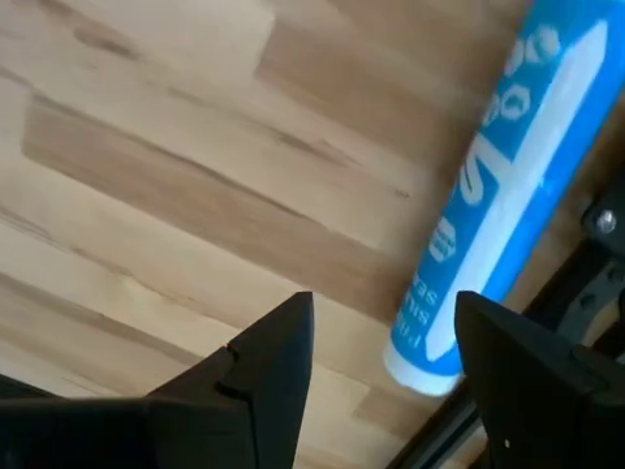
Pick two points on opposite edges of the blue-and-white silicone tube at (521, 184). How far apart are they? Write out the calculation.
Physical size: about 4.5 cm
Endpoints: (467, 154), (556, 203)
Apparent size = sqrt((556 - 467)^2 + (203 - 154)^2) = 102 px
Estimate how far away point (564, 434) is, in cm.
6.1
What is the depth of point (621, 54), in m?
0.155
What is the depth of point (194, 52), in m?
0.206
